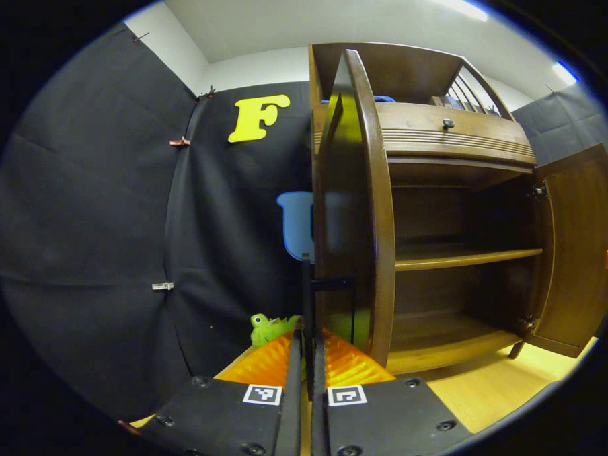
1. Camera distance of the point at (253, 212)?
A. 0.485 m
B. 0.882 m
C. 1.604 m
B
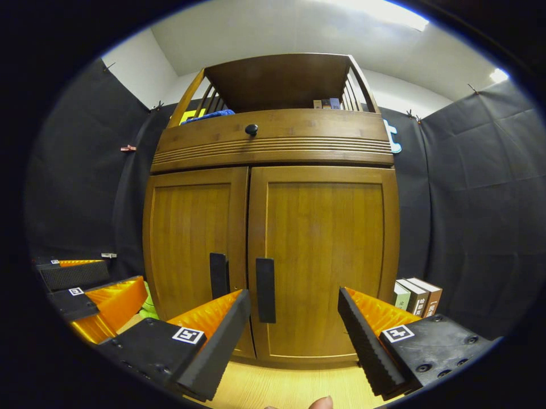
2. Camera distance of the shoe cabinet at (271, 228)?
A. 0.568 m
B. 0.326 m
B
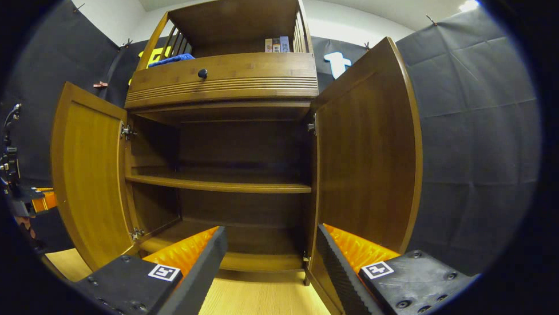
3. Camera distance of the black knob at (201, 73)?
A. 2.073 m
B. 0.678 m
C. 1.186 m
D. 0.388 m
D
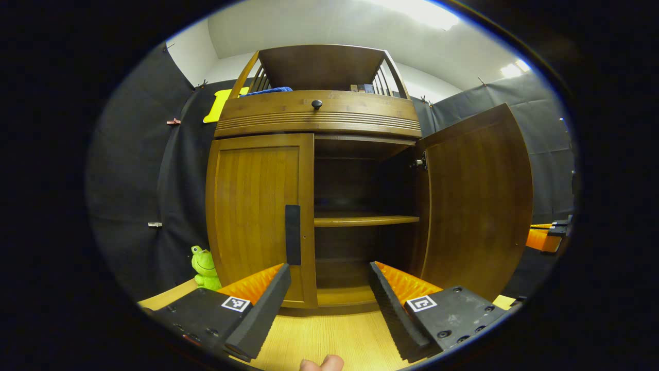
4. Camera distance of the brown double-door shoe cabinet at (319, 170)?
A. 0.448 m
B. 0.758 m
B
